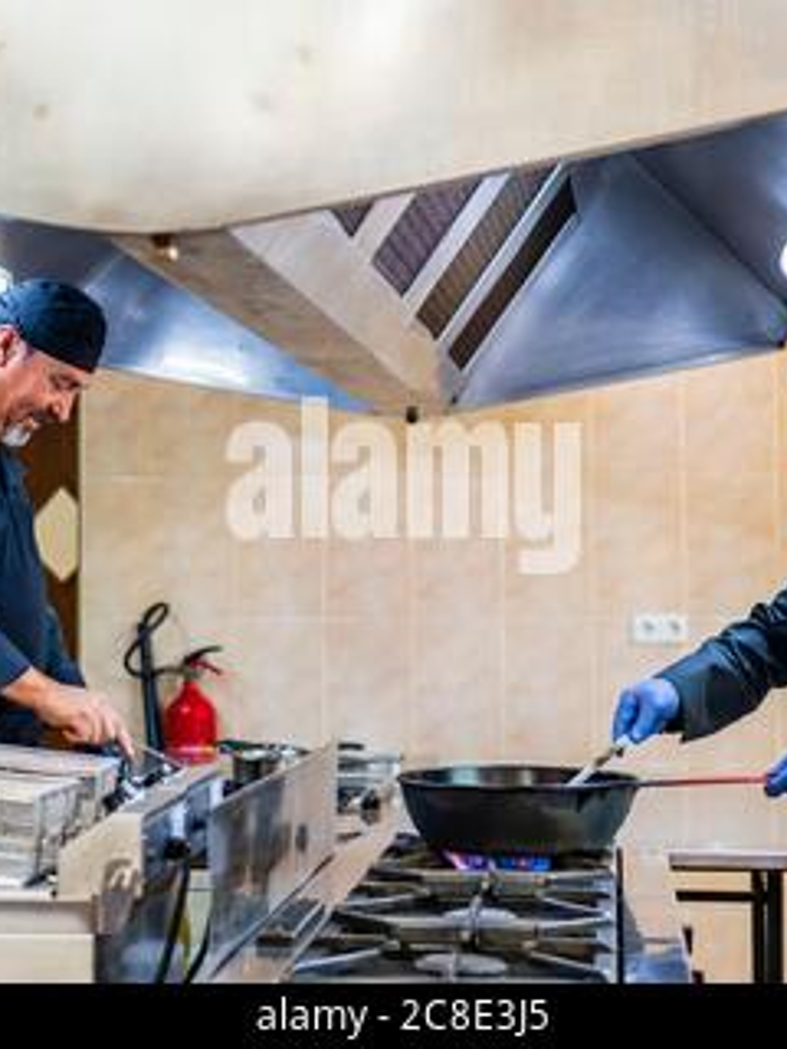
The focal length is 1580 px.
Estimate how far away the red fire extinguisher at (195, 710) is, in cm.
361.7
